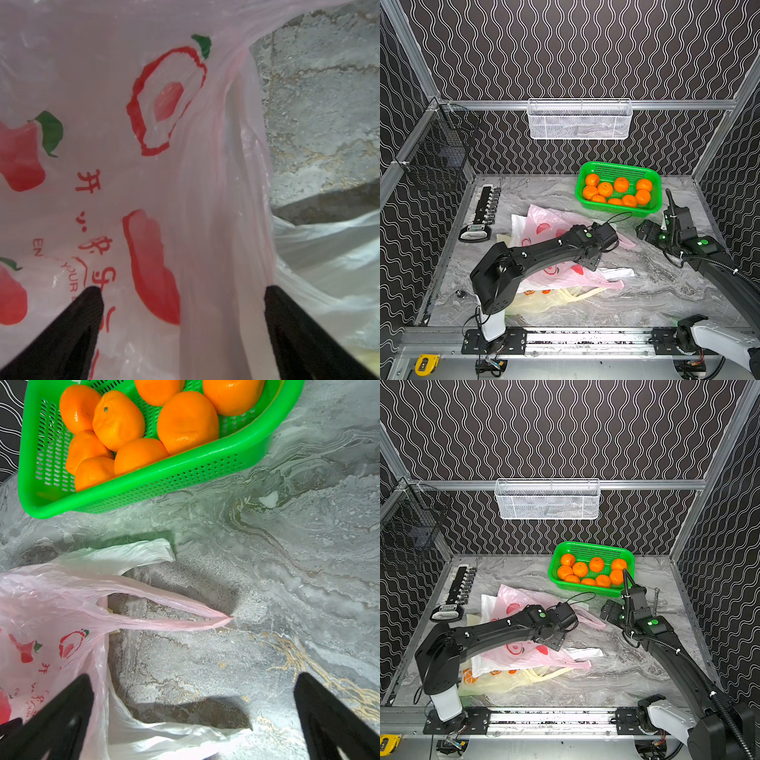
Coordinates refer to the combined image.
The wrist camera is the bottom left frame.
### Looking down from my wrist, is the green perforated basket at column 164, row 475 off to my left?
Yes.

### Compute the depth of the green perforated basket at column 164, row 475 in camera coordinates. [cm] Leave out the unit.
21.0

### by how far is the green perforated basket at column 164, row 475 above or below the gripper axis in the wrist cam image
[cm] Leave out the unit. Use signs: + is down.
-6.9

